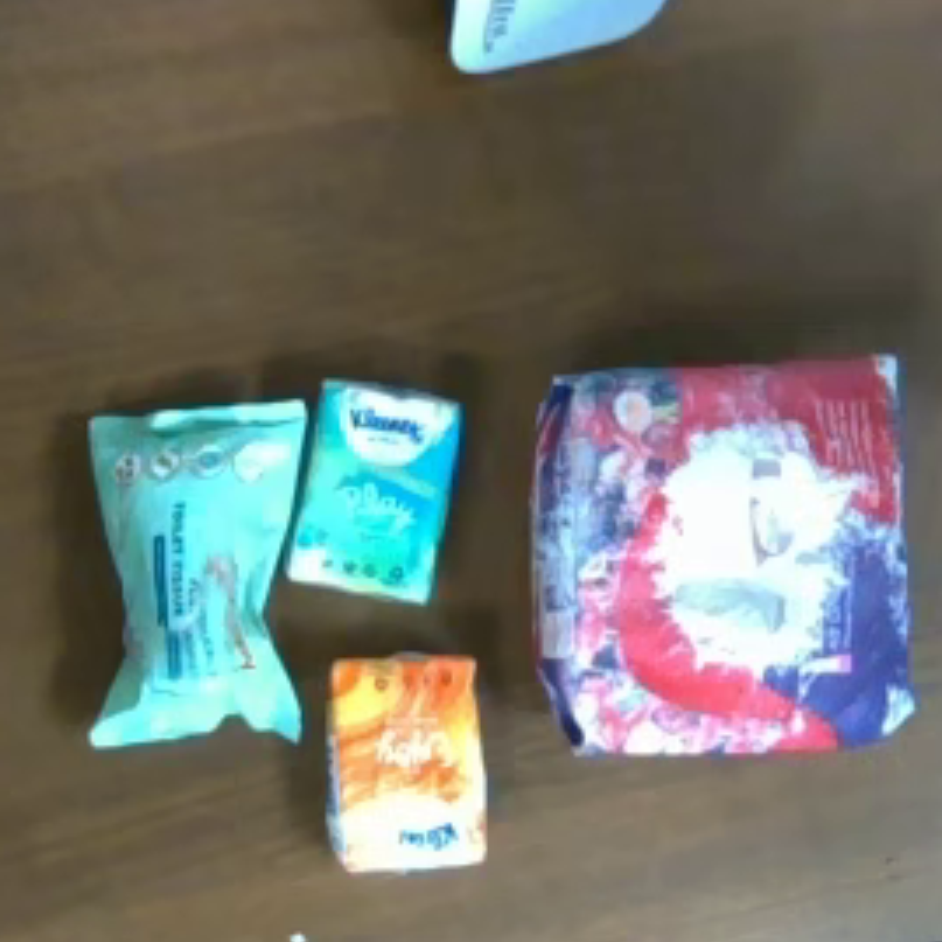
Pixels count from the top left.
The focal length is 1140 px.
Vertical direction in the photo, the teal box located at (390, 432) to the orange packet located at (404, 705): down.
To place the pale green packet located at (194, 467) at the orange packet located at (404, 705), the robot would have to move it horizontally to the right in the image.
The side of the image the teal box located at (390, 432) must move toward to reach the pale green packet located at (194, 467) is the left.
The way the orange packet located at (404, 705) must go, vertically in the frame, to land at the pale green packet located at (194, 467) is up.
